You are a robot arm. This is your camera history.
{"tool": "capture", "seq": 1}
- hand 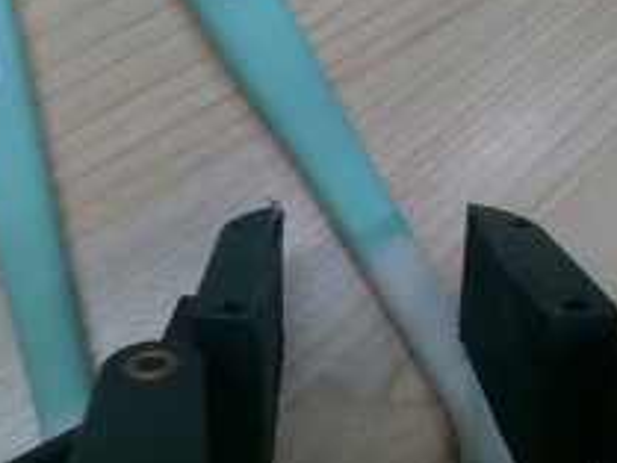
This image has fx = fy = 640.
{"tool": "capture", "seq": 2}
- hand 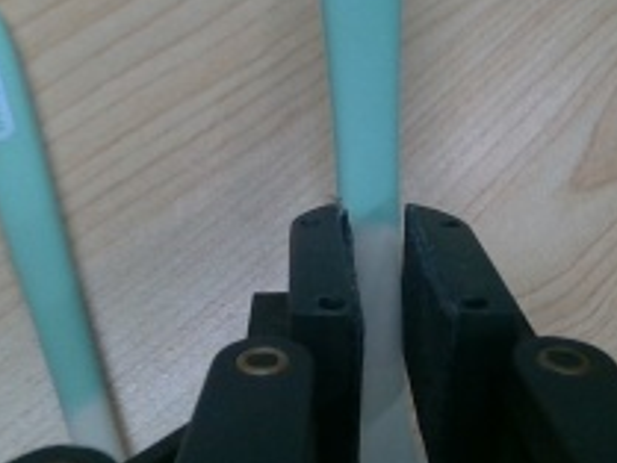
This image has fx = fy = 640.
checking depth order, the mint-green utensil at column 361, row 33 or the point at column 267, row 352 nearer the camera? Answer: the point at column 267, row 352
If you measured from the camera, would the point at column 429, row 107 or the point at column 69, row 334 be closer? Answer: the point at column 69, row 334
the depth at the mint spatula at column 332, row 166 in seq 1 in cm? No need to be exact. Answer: 12 cm
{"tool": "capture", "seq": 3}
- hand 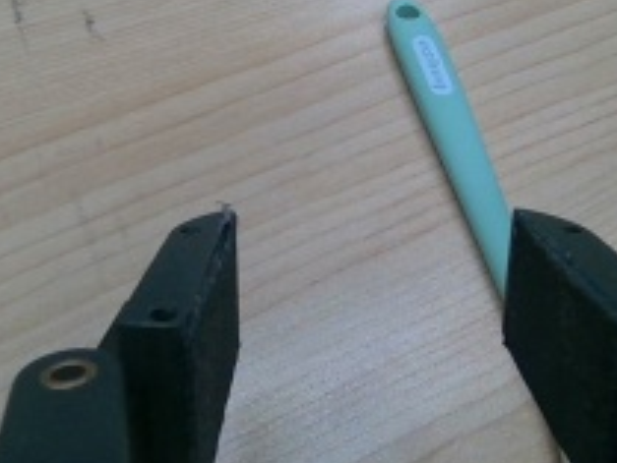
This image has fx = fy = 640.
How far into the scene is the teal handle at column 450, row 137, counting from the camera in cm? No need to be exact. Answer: 18 cm
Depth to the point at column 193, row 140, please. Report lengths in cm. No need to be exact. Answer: 18 cm
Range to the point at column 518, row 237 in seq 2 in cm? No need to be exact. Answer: 15 cm
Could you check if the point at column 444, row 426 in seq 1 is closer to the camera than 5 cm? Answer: no
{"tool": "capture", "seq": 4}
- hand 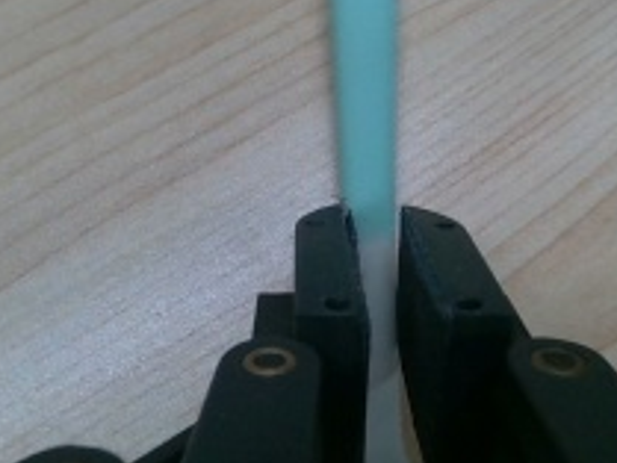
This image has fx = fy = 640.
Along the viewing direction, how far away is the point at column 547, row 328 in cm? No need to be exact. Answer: 11 cm
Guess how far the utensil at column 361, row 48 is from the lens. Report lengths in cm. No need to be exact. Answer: 12 cm
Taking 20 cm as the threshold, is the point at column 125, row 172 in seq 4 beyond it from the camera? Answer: no
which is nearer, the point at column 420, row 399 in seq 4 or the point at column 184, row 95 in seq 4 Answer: the point at column 420, row 399 in seq 4
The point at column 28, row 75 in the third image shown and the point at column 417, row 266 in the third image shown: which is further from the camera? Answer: the point at column 28, row 75 in the third image shown
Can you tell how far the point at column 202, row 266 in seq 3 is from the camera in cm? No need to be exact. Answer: 8 cm
